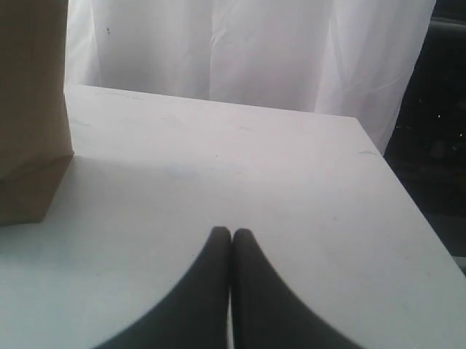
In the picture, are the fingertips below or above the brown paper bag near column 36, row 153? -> below
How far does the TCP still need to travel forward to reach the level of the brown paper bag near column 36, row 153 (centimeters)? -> 24.5cm
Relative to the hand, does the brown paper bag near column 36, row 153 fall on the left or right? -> left
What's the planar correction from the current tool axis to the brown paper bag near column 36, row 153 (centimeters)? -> left by 19.4cm, then down by 4.9cm
